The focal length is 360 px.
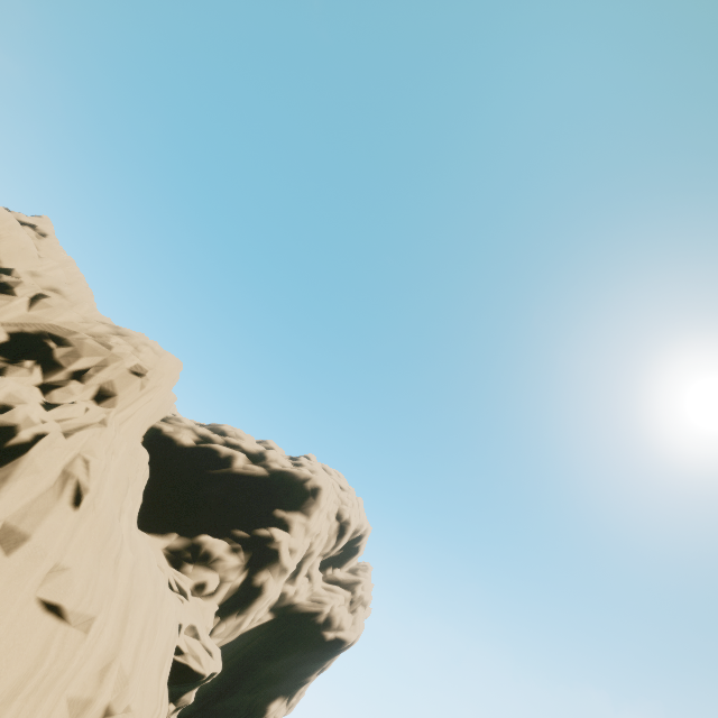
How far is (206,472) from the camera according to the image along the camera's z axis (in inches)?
1090

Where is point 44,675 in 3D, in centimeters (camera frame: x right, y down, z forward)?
(-759, 764, 866)

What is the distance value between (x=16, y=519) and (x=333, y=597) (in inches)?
1238

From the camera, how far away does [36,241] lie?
32.4 m

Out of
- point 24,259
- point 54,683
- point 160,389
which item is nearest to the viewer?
point 54,683

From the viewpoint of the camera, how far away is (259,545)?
2636 centimetres

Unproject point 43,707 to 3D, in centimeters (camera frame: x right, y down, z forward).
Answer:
(-759, 838, 863)

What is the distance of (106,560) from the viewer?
11.3 metres

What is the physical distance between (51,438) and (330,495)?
82.2 feet

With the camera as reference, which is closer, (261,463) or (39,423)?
(39,423)

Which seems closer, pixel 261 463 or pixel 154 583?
pixel 154 583

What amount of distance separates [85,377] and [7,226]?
49.1 feet

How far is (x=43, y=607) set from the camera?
29.6 feet

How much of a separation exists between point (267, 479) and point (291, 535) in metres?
4.76

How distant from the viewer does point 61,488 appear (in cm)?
1097

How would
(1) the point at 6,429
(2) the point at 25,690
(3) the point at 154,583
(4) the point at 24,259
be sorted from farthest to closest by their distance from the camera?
(4) the point at 24,259 → (3) the point at 154,583 → (1) the point at 6,429 → (2) the point at 25,690

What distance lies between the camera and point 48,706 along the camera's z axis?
8.76 meters

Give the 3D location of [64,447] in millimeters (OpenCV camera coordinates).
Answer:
(-10010, 2994, 12203)

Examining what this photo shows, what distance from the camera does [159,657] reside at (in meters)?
13.0

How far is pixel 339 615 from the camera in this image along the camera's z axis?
33500 millimetres

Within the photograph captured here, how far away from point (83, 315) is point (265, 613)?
2626cm

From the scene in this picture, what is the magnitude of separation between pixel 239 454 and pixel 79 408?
16528 mm

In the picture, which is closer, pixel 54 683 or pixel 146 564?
pixel 54 683
